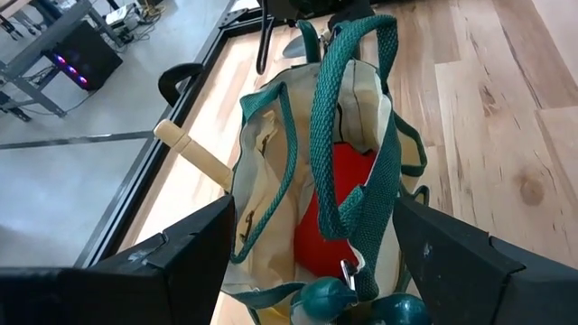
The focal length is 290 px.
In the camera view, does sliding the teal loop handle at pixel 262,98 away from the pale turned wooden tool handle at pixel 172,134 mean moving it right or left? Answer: right
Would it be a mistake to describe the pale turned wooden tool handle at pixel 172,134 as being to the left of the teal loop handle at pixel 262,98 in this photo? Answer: no
